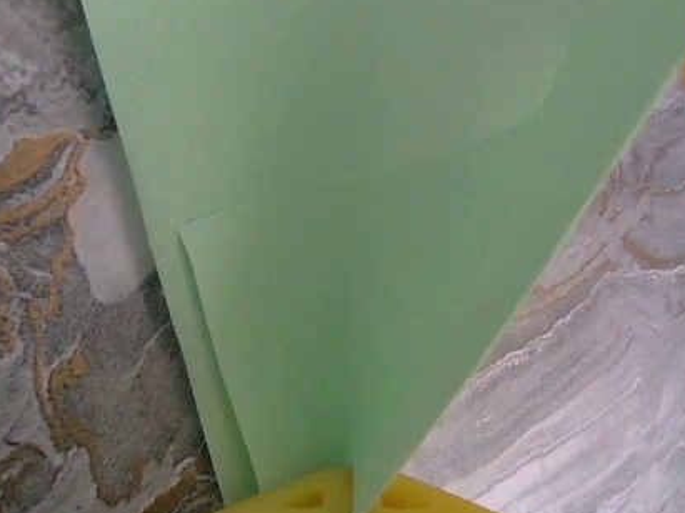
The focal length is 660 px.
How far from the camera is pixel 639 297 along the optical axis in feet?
0.48

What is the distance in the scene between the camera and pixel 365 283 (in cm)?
8.7

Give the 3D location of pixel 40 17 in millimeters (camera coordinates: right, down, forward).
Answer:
(-33, -26, 70)

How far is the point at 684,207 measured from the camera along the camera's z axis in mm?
158

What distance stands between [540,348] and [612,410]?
0.097 feet

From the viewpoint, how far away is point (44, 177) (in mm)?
71

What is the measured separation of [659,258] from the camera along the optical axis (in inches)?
5.95

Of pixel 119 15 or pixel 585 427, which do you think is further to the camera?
pixel 585 427

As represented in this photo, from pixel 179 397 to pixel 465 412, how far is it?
5.3 centimetres

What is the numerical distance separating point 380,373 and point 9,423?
0.149 feet

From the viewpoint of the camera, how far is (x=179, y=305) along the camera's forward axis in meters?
0.08

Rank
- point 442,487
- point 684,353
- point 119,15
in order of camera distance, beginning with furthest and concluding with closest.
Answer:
point 684,353 > point 442,487 > point 119,15

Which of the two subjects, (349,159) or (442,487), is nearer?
(349,159)

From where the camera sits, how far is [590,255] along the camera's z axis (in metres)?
0.13

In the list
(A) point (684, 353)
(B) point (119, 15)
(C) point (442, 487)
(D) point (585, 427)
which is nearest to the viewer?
(B) point (119, 15)

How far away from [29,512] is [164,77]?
5.1cm

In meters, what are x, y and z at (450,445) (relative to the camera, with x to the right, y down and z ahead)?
(0.018, 0.032, 0.110)

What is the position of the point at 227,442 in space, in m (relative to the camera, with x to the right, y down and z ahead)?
(-0.015, 0.024, 0.084)

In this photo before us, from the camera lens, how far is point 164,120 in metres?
0.08

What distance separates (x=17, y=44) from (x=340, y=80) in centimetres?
3.7

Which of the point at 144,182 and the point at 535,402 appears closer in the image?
the point at 144,182

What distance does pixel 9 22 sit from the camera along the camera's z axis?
69 mm
